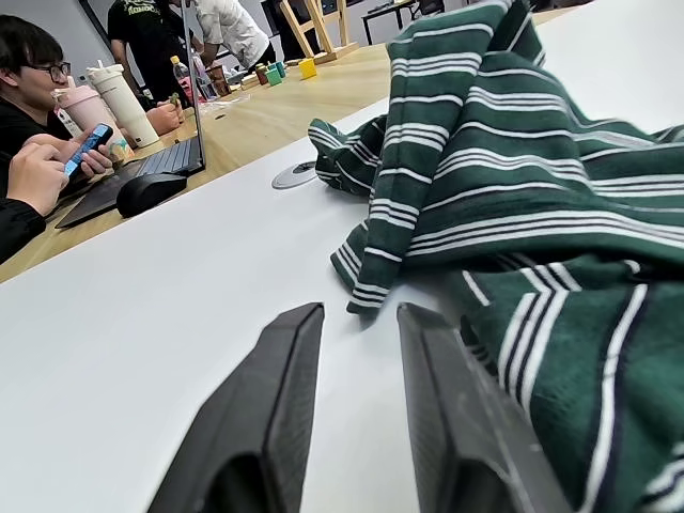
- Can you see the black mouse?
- Yep.
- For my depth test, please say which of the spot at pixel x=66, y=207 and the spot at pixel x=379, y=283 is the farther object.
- The spot at pixel x=66, y=207.
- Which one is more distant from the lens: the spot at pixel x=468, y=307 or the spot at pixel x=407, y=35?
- The spot at pixel x=407, y=35.
